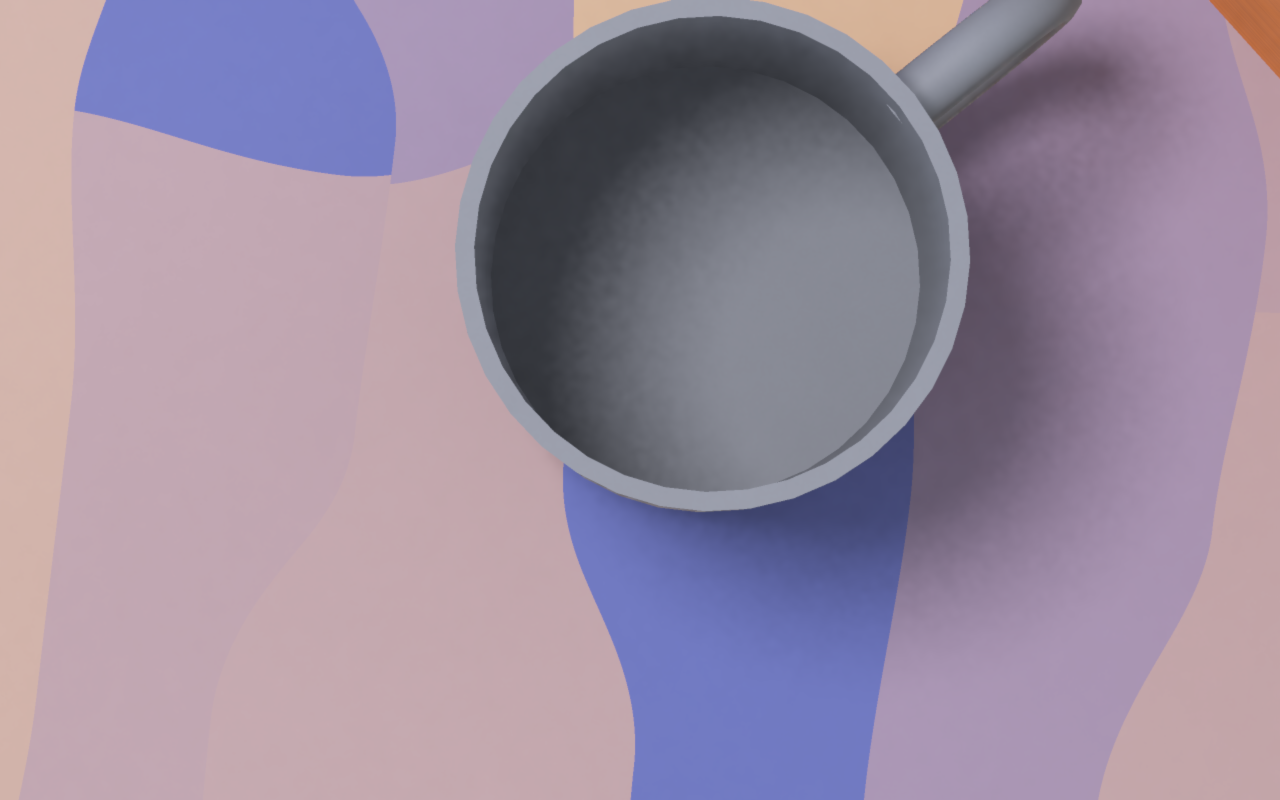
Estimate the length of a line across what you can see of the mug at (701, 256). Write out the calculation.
True size ≈ 8.0 cm
Opposite edges: (456, 256), (969, 256)
Apparent size = 969 - 456 = 513 px
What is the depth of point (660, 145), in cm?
72.9
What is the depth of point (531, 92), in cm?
65.6
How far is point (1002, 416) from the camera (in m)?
0.73
